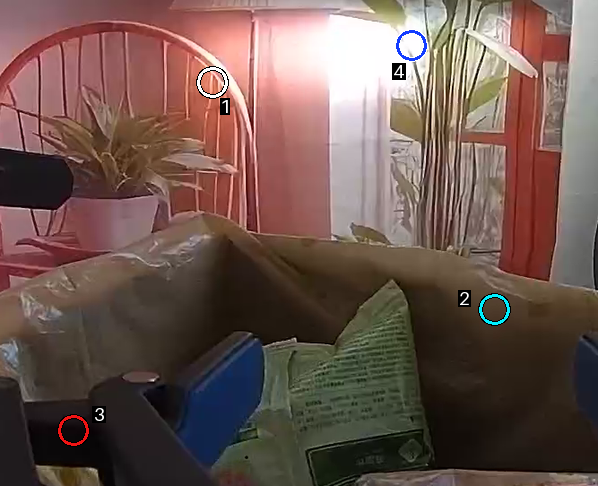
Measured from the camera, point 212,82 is 90.8 cm away.
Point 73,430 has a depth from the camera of 9.0 cm.
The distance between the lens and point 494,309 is 30.6 cm.
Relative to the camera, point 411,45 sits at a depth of 92.6 cm.
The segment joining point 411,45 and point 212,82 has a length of 29.0 cm.
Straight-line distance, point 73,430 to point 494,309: 24.9 cm.
